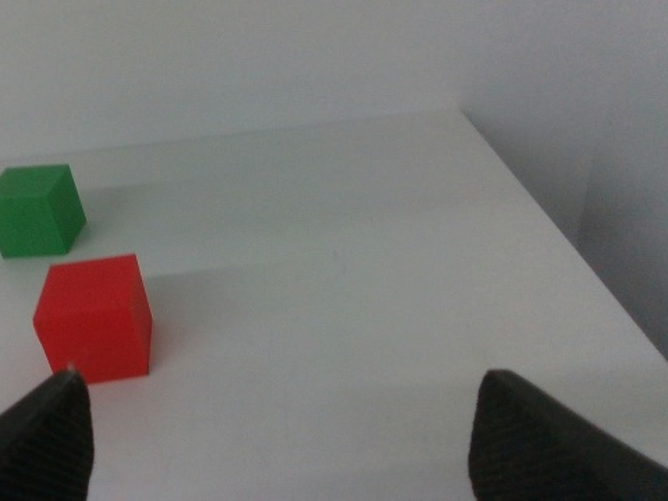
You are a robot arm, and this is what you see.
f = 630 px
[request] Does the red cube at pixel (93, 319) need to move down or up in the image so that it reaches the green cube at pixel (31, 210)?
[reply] up
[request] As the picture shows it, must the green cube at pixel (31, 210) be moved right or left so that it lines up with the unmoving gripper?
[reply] right
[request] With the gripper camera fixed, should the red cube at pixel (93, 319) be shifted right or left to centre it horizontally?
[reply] right
